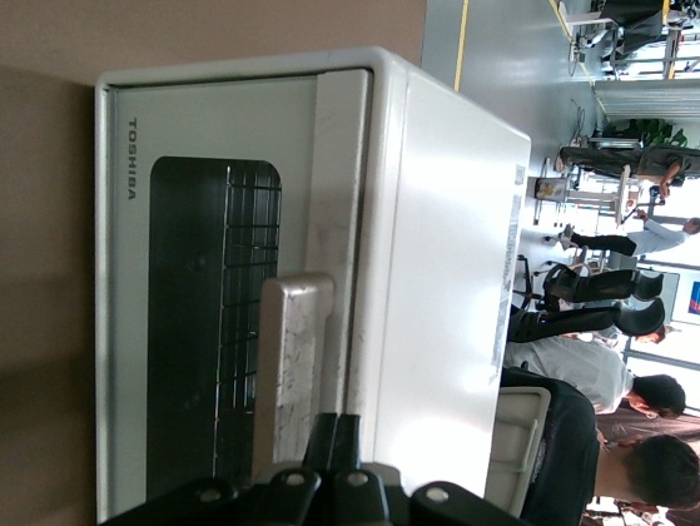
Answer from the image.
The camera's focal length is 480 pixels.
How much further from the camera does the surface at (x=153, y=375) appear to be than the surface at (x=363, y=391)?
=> 4 in
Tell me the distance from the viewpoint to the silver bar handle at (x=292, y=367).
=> 7 in
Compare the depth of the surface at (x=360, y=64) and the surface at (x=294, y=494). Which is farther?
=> The surface at (x=360, y=64)
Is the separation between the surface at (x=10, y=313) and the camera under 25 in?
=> Yes
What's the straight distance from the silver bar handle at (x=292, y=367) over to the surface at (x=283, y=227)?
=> 2 in
